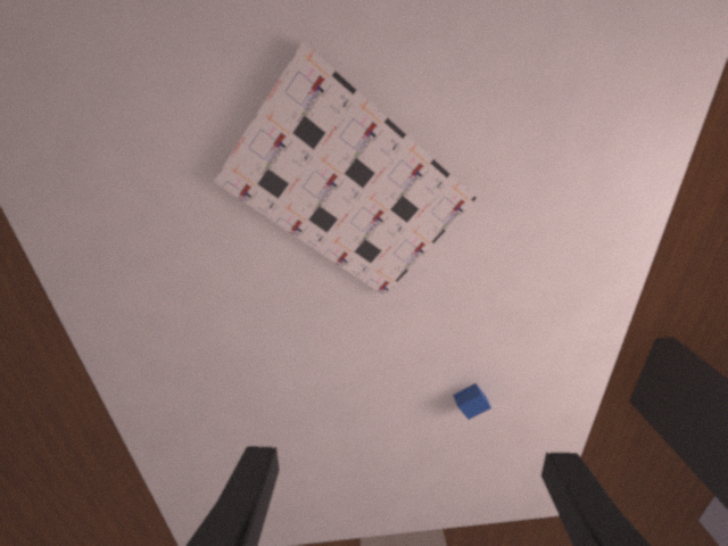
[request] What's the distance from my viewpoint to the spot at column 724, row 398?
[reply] approximately 124.2 cm
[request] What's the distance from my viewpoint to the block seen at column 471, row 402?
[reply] approximately 52.0 cm
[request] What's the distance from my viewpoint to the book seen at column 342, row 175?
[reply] approximately 37.0 cm
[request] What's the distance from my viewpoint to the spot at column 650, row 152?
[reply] approximately 39.5 cm
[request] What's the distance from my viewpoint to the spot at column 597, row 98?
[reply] approximately 36.5 cm
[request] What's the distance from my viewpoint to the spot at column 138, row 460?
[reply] approximately 55.5 cm
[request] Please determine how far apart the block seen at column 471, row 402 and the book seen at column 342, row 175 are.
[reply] approximately 35.7 cm
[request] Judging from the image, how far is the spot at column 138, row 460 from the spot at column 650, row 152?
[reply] approximately 77.0 cm
